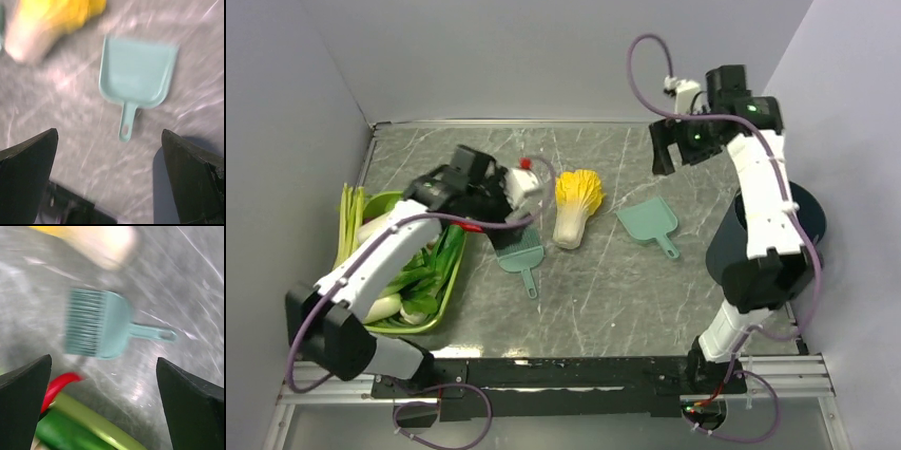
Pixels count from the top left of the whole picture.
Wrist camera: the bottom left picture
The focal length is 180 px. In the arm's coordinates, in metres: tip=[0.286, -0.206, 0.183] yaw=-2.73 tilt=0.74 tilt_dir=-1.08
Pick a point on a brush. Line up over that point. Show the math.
Brush: at (97, 324)
Going straight down, the gripper lands at: (115, 334)
Error right in the image ≈ -0.032 m
Error up in the image ≈ 0.017 m
Image right, in the arm's axes = (cos(yaw), sin(yaw)) = (cos(-2.73), sin(-2.73)) = (-0.916, -0.400)
Image up, in the arm's axes = (-sin(yaw), cos(yaw)) = (0.400, -0.916)
Move = error right × image right + error up × image up = -0.032 × (-0.916, -0.400) + 0.017 × (0.400, -0.916) = (0.036, -0.003) m
New position = tip + move = (0.286, -0.206) + (0.036, -0.003) = (0.322, -0.209) m
Distance to move = √(0.036² + (-0.003)²) = 0.036 m
Lined up before moving (within 0.02 m)? 0.036 ≥ 0.02, so no
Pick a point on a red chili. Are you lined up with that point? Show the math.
Red chili: at (60, 387)
Going straight down, the gripper lands at: (115, 334)
Error right in the image ≈ -0.066 m
Error up in the image ≈ -0.059 m
Image right, in the arm's axes = (cos(yaw), sin(yaw)) = (cos(-2.73), sin(-2.73)) = (-0.916, -0.400)
Image up, in the arm's axes = (-sin(yaw), cos(yaw)) = (0.400, -0.916)
Move = error right × image right + error up × image up = -0.066 × (-0.916, -0.400) + (-0.059) × (0.400, -0.916) = (0.037, 0.080) m
New position = tip + move = (0.286, -0.206) + (0.037, 0.080) = (0.323, -0.126) m
Distance to move = √(0.037² + 0.080²) = 0.088 m
Lined up (within 0.02 m)? 0.088 ≥ 0.02, so no
